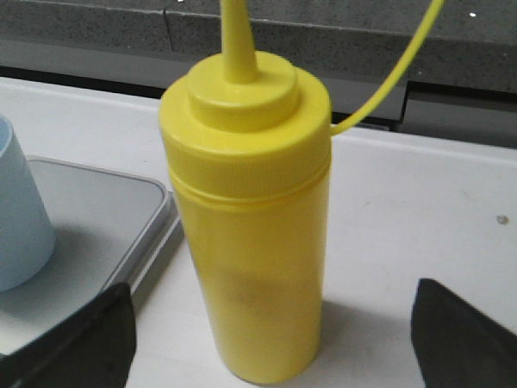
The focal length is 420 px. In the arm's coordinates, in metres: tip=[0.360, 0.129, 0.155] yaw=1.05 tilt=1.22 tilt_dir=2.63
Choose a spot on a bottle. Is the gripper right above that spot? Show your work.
Bottle: pixel (246, 120)
Going straight down, the gripper lands: below the picture
Gap right in the picture ≈ -0.009 m
Gap up in the picture ≈ 0.046 m
Picture right, in the arm's axes = (cos(yaw), sin(yaw)) = (cos(1.05), sin(1.05)) = (0.498, 0.867)
Picture up, in the arm's axes = (-sin(yaw), cos(yaw)) = (-0.867, 0.498)
Move = gap right × picture right + gap up × picture up = -0.009 × (0.498, 0.867) + 0.046 × (-0.867, 0.498) = (-0.044, 0.015) m
New position = tip + move = (0.360, 0.129) + (-0.044, 0.015) = (0.316, 0.144) m
Length of the move = √((-0.044)² + 0.015²) = 0.046 m
Lined up (within 0.02 m)? 0.046 ≥ 0.02, so no
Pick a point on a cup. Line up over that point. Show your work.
Cup: pixel (28, 236)
Going straight down, the gripper lands: below the picture
Gap right in the picture ≈ -0.139 m
Gap up in the picture ≈ 0.096 m
Picture right, in the arm's axes = (cos(yaw), sin(yaw)) = (cos(1.05), sin(1.05)) = (0.498, 0.867)
Picture up, in the arm's axes = (-sin(yaw), cos(yaw)) = (-0.867, 0.498)
Move = gap right × picture right + gap up × picture up = -0.139 × (0.498, 0.867) + 0.096 × (-0.867, 0.498) = (-0.152, -0.073) m
New position = tip + move = (0.360, 0.129) + (-0.152, -0.073) = (0.208, 0.056) m
Length of the move = √((-0.152)² + (-0.073)²) = 0.169 m
Lined up before moving (within 0.02 m)? 0.169 ≥ 0.02, so no
